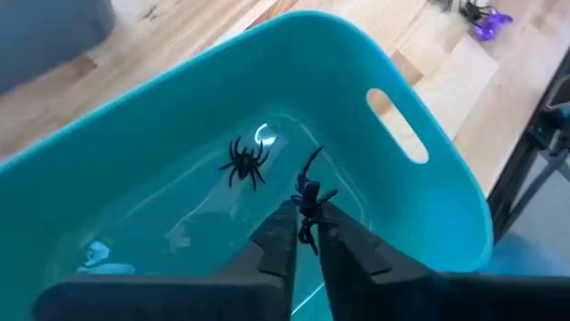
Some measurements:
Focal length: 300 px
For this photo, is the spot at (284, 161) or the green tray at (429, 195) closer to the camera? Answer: The green tray at (429, 195) is the nearer one.
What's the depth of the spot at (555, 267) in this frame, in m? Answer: The camera is 0.244 metres from the spot at (555, 267).
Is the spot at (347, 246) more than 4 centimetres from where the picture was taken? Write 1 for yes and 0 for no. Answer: 1
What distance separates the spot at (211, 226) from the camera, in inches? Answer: 7.1 inches from the camera.
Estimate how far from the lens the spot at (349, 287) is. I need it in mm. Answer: Approximately 71 millimetres.
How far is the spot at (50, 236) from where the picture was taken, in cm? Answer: The depth is 14.6 centimetres.
